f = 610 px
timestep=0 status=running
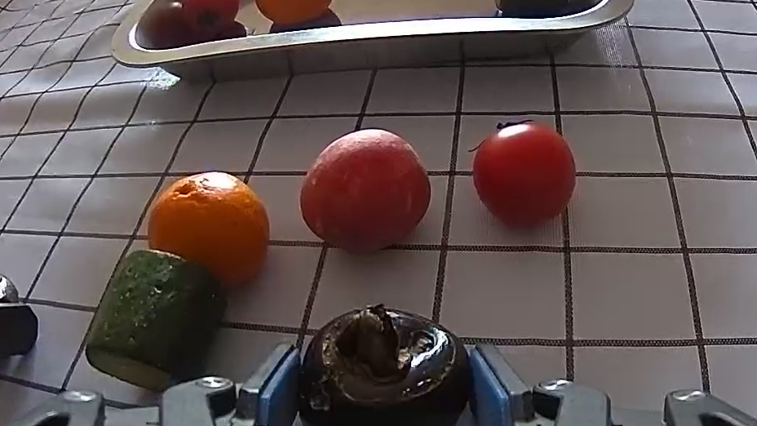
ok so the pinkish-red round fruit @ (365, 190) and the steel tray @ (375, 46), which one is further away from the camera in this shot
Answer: the steel tray
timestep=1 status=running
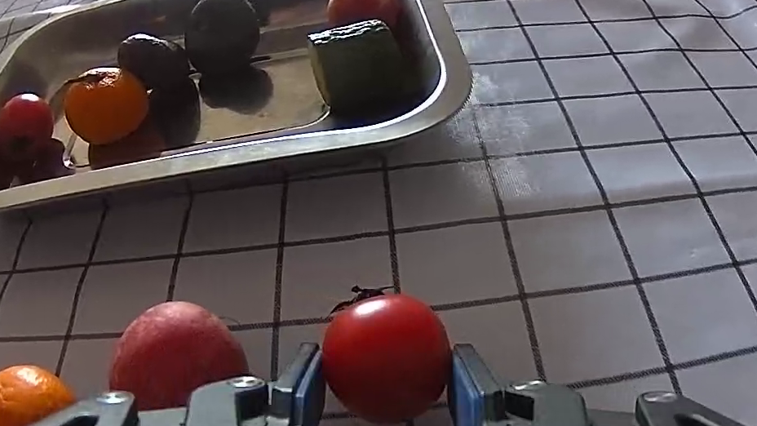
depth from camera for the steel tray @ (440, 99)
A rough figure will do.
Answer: about 0.22 m
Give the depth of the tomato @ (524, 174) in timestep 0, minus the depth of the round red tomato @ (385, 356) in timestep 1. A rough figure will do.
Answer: 0.06 m
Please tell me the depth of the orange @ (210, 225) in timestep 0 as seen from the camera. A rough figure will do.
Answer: about 0.18 m
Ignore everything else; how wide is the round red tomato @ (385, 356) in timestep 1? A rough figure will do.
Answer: about 0.03 m
